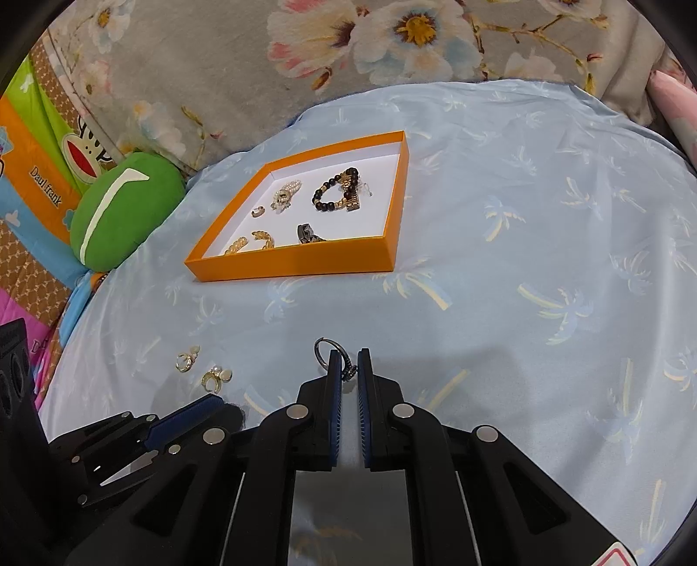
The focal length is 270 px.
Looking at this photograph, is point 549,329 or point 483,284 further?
point 483,284

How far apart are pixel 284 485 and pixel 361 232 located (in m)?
0.202

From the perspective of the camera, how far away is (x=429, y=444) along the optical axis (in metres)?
0.064

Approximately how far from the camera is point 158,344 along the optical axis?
0.712 ft

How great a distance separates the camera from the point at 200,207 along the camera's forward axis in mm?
417

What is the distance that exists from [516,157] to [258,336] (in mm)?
308

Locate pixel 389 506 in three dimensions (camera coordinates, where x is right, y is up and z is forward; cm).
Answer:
(1.7, -9.6, 9.2)

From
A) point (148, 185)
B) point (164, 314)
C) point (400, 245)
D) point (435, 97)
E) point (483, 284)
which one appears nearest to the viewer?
point (483, 284)

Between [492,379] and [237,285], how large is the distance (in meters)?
0.214

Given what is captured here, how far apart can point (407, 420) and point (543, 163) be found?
29.0cm

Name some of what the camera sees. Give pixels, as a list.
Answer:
- dark setting (329, 354)

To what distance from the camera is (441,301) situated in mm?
157

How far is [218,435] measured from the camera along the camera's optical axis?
6.5cm

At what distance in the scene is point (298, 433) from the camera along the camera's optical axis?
0.072 meters

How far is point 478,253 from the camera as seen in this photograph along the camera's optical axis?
171mm

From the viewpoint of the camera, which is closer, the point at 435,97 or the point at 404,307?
the point at 404,307

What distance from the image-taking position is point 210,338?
0.650 feet

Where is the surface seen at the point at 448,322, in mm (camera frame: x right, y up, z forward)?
(56, -17, 146)
